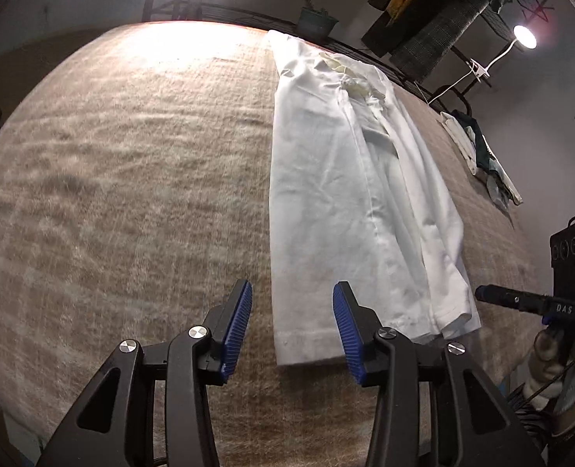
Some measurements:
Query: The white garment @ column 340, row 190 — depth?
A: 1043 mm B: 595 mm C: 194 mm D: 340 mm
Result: C: 194 mm
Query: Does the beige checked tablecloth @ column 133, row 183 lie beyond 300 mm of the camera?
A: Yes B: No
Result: B: No
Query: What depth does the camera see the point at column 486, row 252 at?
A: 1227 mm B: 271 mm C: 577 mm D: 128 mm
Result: B: 271 mm
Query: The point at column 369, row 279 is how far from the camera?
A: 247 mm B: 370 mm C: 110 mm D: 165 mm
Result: D: 165 mm
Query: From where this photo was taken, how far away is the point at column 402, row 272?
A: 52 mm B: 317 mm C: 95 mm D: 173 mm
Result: D: 173 mm
